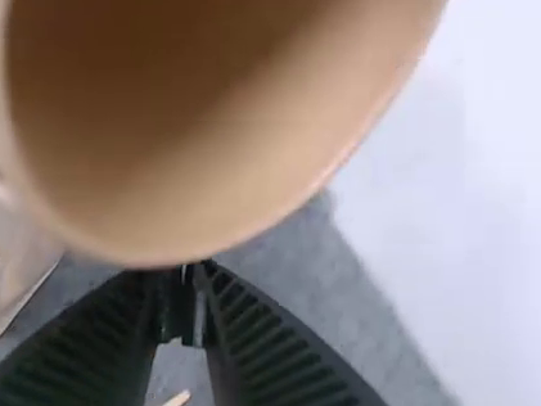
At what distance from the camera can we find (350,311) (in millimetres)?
368

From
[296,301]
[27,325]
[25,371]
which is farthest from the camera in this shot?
[296,301]

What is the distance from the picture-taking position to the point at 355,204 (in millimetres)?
408

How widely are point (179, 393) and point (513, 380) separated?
0.221m

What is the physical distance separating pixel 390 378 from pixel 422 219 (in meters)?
0.101

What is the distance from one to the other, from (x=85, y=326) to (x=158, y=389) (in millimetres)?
200

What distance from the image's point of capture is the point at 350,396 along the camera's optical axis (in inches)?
3.61

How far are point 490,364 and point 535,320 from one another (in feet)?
0.129

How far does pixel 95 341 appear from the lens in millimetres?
99

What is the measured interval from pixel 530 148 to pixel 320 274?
13.7 cm

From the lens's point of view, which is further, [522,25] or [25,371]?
[522,25]

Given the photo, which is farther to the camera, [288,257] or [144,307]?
[288,257]

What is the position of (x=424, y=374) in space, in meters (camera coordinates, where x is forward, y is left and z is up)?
(0.379, -0.093, -0.104)

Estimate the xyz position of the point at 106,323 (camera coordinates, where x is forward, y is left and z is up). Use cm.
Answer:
(10.3, 2.9, -2.1)

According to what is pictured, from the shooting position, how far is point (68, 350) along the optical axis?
0.095 metres

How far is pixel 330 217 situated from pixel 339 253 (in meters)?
0.024

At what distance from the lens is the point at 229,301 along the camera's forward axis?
11.2 cm

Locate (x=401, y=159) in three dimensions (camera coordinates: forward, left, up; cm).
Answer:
(38.5, -8.4, 2.8)

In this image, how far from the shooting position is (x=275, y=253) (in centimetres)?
35.6

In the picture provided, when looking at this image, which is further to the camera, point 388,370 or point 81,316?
point 388,370

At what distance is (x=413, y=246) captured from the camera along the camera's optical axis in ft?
1.315

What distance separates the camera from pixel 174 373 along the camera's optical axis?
294 mm

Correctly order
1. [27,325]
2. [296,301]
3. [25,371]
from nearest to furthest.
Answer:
[25,371] → [27,325] → [296,301]
